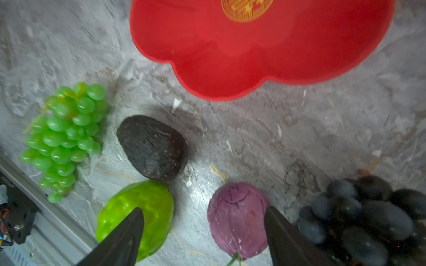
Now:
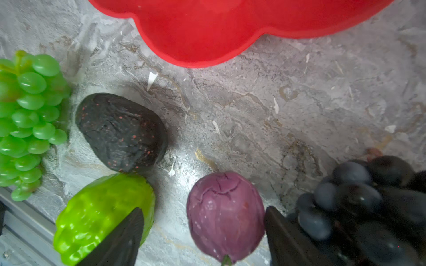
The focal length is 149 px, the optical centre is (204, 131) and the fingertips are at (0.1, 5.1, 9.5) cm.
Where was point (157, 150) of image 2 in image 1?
[181, 163]
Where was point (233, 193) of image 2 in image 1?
[241, 203]
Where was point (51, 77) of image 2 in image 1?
[98, 101]
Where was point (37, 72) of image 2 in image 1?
[90, 97]
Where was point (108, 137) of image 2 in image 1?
[146, 151]
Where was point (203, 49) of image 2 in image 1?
[221, 88]
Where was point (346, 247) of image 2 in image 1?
[338, 251]
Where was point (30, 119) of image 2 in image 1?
[79, 133]
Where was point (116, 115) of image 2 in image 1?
[152, 133]
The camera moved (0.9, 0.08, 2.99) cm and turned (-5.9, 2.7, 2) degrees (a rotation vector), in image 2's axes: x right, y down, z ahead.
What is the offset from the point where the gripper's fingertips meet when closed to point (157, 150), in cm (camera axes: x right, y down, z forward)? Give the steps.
Same point in image 1: (181, 163)
Lens distortion: small
Without the rotation = (181, 163) rotated by (5.9, -2.7, -2) degrees = (175, 148)
Parallax in x = 175 - 157 = 18 px
Pixels from centre = 175 - 204 = -29 px
Depth = (focal length * move right - pixels from centre * move ahead) / parallax = (149 * 0.9 - (-29) * 2.99) / 18 = (134.1 - (-86.71)) / 18 = 220.81 / 18 = 12.3 cm
Right of the camera = (x - centre x) * depth / focal length = (157 - 204) * 12.3 / 149 = -3.9 cm
Down from the camera = (y - centre y) * depth / focal length = (150 - 131) * 12.3 / 149 = 1.6 cm
From the fingertips = (right, down, depth) - fingertips = (-3.9, 1.6, 12.3) - (0.1, 5.1, 9.5) = (-4.0, -3.5, 2.8) cm
Would the fingertips close on that exact spot? no
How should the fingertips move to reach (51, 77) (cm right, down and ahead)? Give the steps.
Same point in image 1: (98, 101)
Lens distortion: small
Without the rotation = (98, 101) rotated by (5.9, -2.7, -2) degrees = (83, 87)
Parallax in x = 83 - 51 = 32 px
Pixels from centre = 83 - 204 = -121 px
Depth = (focal length * move right - pixels from centre * move ahead) / parallax = (149 * 0.9 - (-121) * 2.99) / 32 = (134.1 - (-361.79)) / 32 = 495.89 / 32 = 15.5 cm
Right of the camera: about -16.0 cm
Down from the camera: about -5.2 cm
From the fingertips = (right, down, depth) - fingertips = (-16.0, -5.2, 15.5) - (0.1, 5.1, 9.5) = (-16.1, -10.3, 6.0) cm
Would the fingertips close on that exact spot? no
